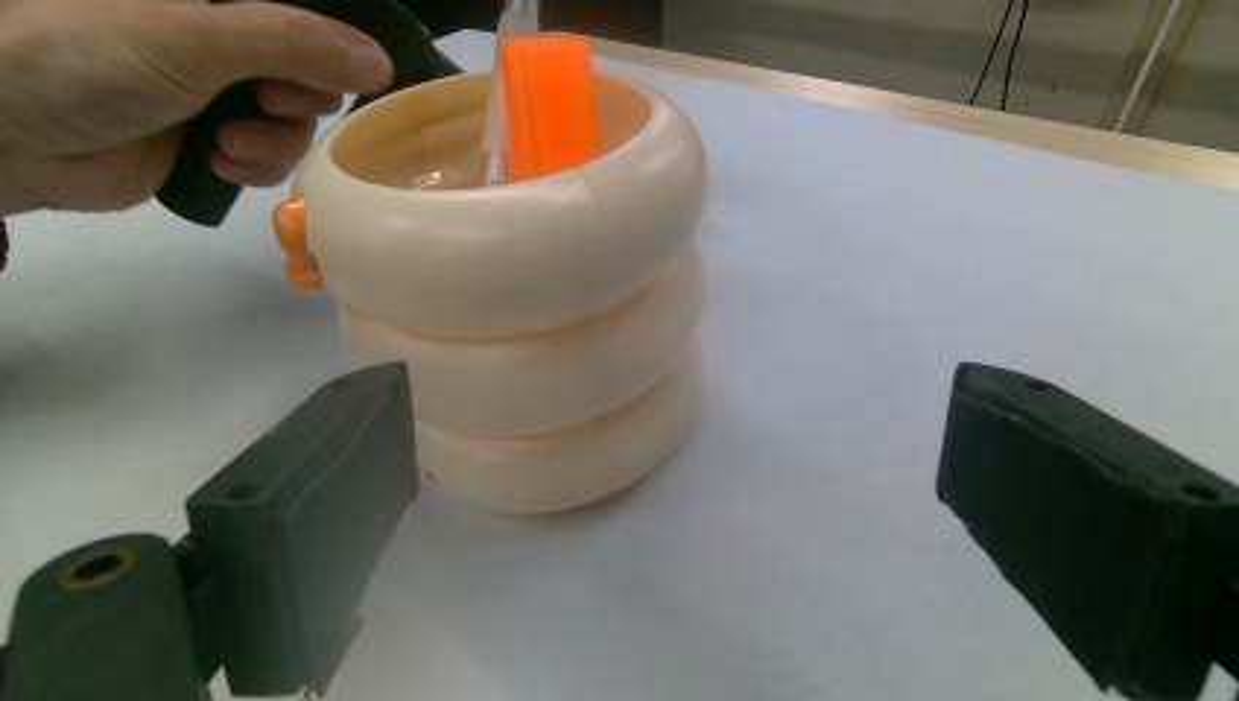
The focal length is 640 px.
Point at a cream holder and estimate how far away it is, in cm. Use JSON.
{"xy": [521, 284], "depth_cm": 12.7}
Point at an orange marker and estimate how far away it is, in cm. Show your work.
Position in the image: (547, 65)
Edge pixels: (506, 109), (593, 100)
Size in the image = √((593 − 506)² + (109 − 100)²) = 87 px
Real size ≈ 2.3 cm
Depth = focal length × real size / size in the image = 640 × 2.3 / 87 = 16.9 cm
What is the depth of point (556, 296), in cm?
13.1
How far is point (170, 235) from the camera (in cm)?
33.0
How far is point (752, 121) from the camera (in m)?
0.390
